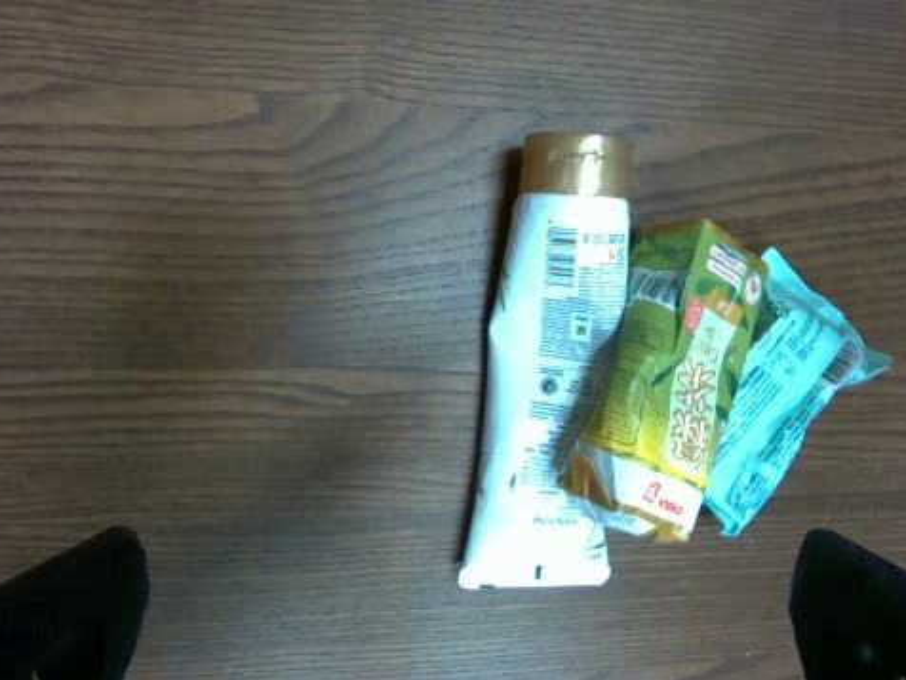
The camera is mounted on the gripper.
### Robot, how far forward along the gripper's axis is the packet seen at (644,448) from your fingertips, in mm? Leave out the unit.
130

### If the hand keeps moving straight where it points, how far until the fingertips are level with the tube seen at (535,545), in mm? Leave out the unit.
146

### left or right for the packet seen at (644,448)
right

### Would the hand remain short of the white barcode seen at (560,239) following a 80 millimeters forward move along its axis? (Y/N)
Y

### Exercise: find the lateral displacement from the fingertips to the white barcode seen at (560,239). Give it in mm. Leave out the unit. Count right as positive.
43

### Which side of the fingers is the tube seen at (535,545) on, and how far over, in mm? Leave out the unit. Use signs: + is right.
36

